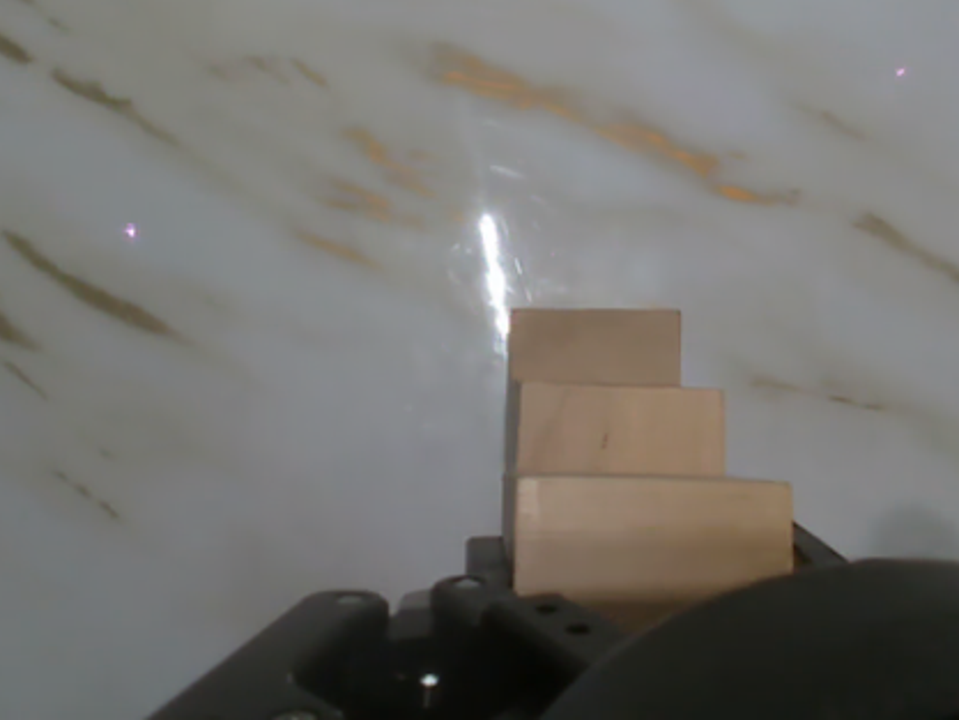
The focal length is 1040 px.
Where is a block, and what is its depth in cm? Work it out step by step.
Location: (605, 431)
Endpoints: (518, 427), (723, 431)
Apparent span = sqrt((723 - 518)^2 + (431 - 427)^2) = 205 px
Physical span ≈ 4.7 cm
Distance = focal length * physical span / apparent span = 1040 * 4.7 / 205 = 23.8 cm
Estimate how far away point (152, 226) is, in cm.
35.5
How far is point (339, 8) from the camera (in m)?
0.361
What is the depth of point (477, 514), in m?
0.336
